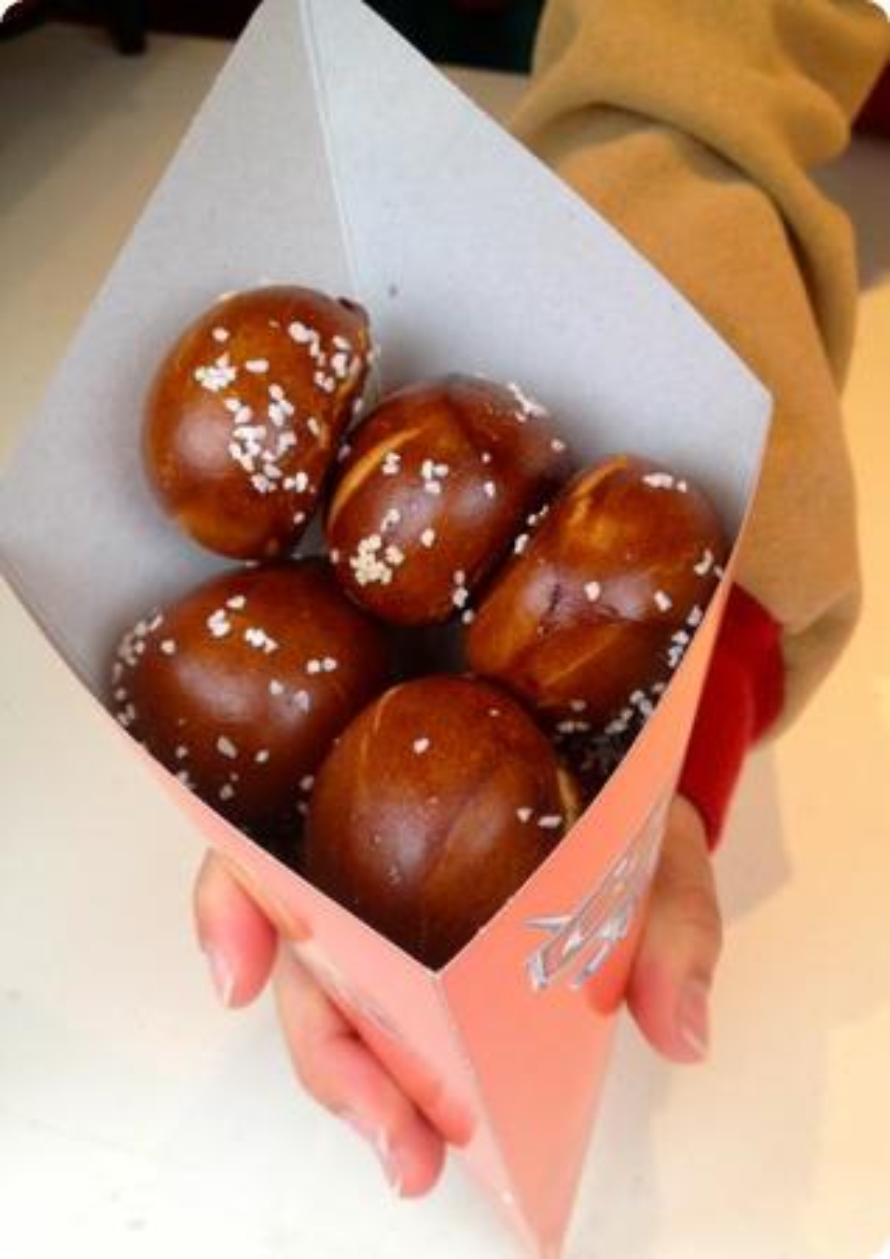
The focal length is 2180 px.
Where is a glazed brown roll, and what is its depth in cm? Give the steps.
Pixel: (250, 686)
Endpoints: (166, 765), (342, 597)
Span in pixels = √((342 - 166)² + (765 - 597)²) = 243 px
Actual span ≈ 4.5 cm
Distance = focal length × actual span / span in pixels = 2180 × 4.5 / 243 = 40.4 cm
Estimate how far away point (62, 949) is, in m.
0.49
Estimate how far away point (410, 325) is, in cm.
44.1
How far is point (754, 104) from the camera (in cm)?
50.7
